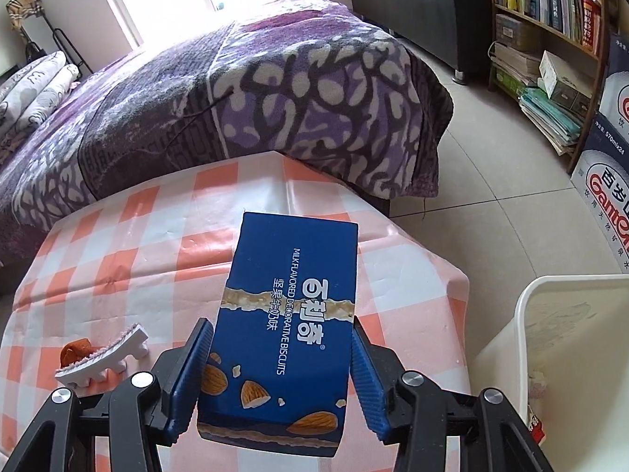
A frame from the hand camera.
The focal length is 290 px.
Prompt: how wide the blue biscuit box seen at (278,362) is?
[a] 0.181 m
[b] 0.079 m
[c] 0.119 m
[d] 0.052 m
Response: d

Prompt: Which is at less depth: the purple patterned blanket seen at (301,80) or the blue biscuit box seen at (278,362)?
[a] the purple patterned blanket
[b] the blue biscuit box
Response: b

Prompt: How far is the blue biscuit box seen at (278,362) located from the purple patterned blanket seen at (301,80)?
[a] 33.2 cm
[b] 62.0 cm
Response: a

